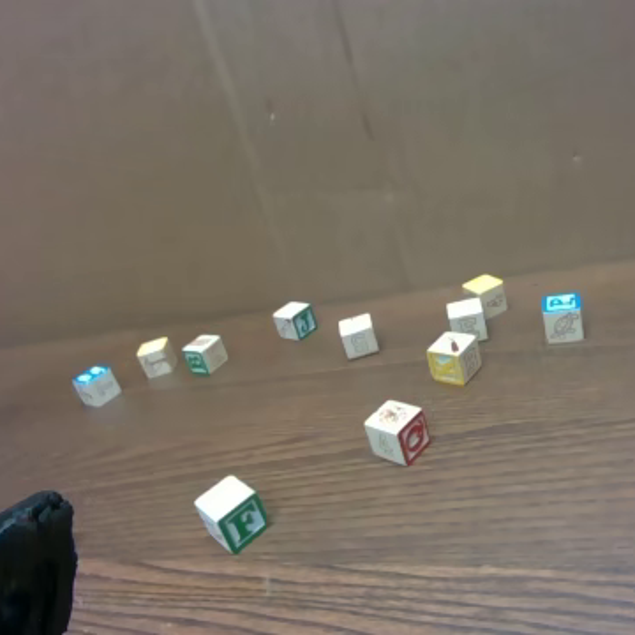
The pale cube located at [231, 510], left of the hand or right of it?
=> left
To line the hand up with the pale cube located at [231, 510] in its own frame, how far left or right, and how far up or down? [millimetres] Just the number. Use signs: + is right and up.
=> -88, -182
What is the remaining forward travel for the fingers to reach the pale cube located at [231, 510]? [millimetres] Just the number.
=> 195
